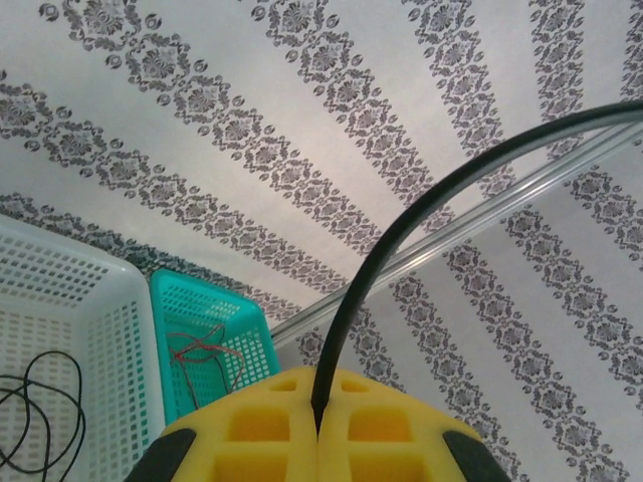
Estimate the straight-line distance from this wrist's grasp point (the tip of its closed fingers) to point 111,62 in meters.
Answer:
0.403

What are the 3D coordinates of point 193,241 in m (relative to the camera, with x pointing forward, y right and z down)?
(0.626, -0.192, -0.004)

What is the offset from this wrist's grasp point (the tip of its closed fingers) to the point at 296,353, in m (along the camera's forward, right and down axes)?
(0.865, -0.044, 0.232)

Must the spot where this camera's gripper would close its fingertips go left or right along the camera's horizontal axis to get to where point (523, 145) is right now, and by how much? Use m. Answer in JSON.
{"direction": "right", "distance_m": 0.037}

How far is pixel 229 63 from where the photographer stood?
1.369ft

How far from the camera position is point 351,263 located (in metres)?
0.847

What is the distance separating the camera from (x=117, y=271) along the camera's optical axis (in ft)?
1.726

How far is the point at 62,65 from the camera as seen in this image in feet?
1.198

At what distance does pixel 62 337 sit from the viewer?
0.508m

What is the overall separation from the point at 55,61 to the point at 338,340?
1.369 feet

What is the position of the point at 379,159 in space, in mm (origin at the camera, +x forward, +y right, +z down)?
(615, 100, -132)

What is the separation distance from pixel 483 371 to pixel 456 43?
22.27 inches

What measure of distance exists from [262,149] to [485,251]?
0.523m

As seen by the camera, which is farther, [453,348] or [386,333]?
[386,333]

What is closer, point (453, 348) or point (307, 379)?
point (307, 379)

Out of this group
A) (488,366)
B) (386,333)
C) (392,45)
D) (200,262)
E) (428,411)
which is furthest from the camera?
(386,333)

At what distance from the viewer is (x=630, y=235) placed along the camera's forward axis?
68.4cm

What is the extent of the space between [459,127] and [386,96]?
0.160 metres

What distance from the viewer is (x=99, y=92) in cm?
39.6

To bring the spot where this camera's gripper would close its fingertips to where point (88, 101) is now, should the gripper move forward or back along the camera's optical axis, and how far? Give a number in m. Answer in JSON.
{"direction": "forward", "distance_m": 0.306}

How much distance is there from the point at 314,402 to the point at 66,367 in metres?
0.537

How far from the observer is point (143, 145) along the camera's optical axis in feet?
1.509

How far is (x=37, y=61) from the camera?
355mm

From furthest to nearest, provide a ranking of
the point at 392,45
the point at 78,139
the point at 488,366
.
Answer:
the point at 488,366 → the point at 392,45 → the point at 78,139

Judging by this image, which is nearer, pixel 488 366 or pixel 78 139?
pixel 78 139

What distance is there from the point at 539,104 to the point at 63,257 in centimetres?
72.6

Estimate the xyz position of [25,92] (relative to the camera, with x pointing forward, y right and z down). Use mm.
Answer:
(373, -276, -145)
